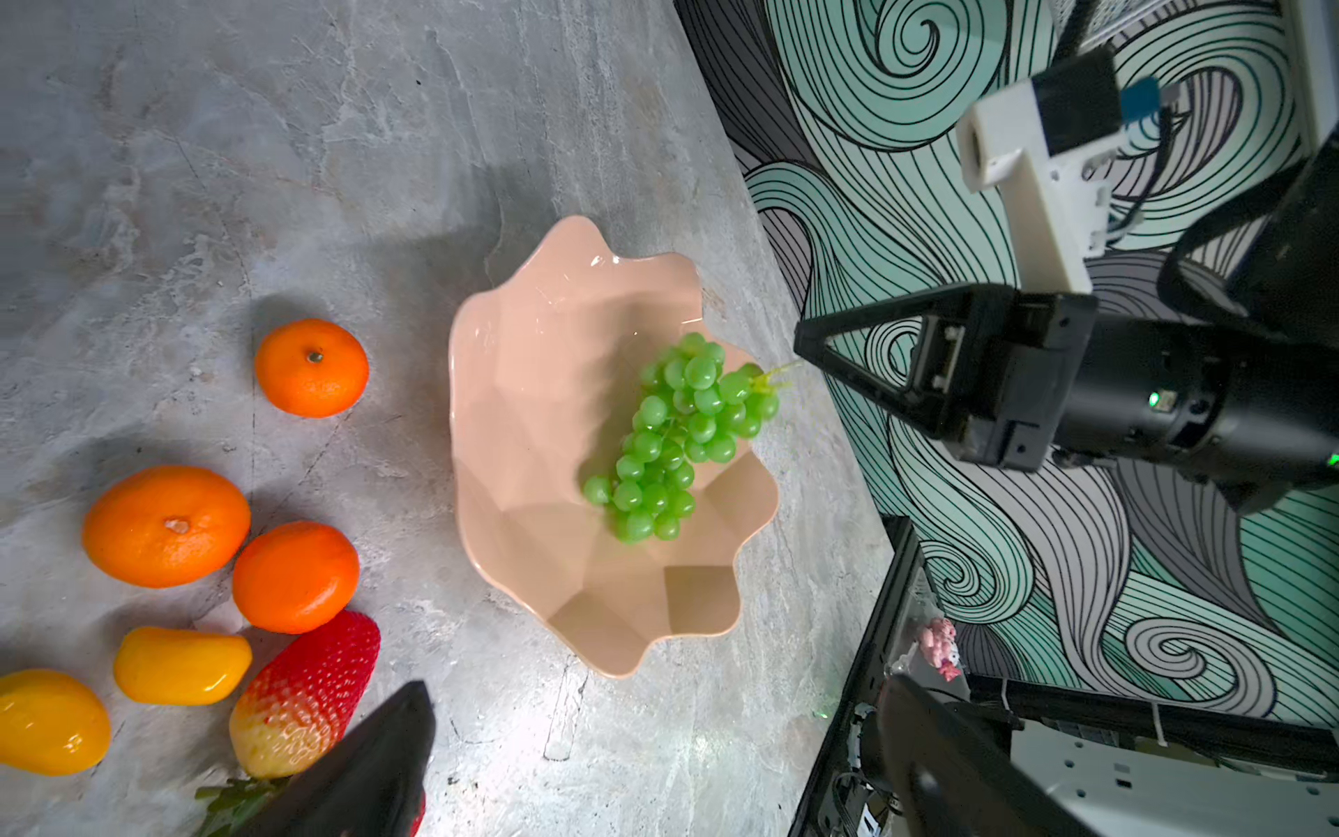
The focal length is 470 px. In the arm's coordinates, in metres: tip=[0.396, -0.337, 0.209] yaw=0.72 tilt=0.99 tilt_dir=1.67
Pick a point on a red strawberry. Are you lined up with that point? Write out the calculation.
Red strawberry: at (290, 719)
Where the gripper would land if lowered straight down: (402, 624)
Gap right in the image ~ -0.043 m
Gap up in the image ~ -0.028 m
Image right, in the arm's axes = (cos(yaw), sin(yaw)) = (cos(0.72), sin(0.72)) = (0.752, 0.659)
Image up, in the arm's axes = (-sin(yaw), cos(yaw)) = (-0.659, 0.752)
Move = gap right * image right + gap up * image up = -0.043 * (0.752, 0.659) + (-0.028) * (-0.659, 0.752) = (-0.014, -0.049) m
Goal = tip + move = (0.396, -0.337) + (-0.014, -0.049) = (0.382, -0.386) m
Distance to move = sqrt((-0.014)**2 + (-0.049)**2) = 0.051 m
Lined up (within 0.02 m)? 0.051 >= 0.02, so no
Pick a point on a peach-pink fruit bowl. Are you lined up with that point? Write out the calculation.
Peach-pink fruit bowl: at (555, 338)
Where the gripper would land if lowered straight down: (402, 624)
Gap right in the image ~ 0.061 m
Gap up in the image ~ 0.157 m
Image right, in the arm's axes = (cos(yaw), sin(yaw)) = (cos(0.72), sin(0.72)) = (0.752, 0.659)
Image up, in the arm's axes = (-sin(yaw), cos(yaw)) = (-0.659, 0.752)
Move = gap right * image right + gap up * image up = 0.061 * (0.752, 0.659) + 0.157 * (-0.659, 0.752) = (-0.058, 0.158) m
Goal = tip + move = (0.396, -0.337) + (-0.058, 0.158) = (0.338, -0.179) m
Distance to move = sqrt((-0.058)**2 + 0.158**2) = 0.168 m
Lined up (within 0.02 m)? 0.168 >= 0.02, so no
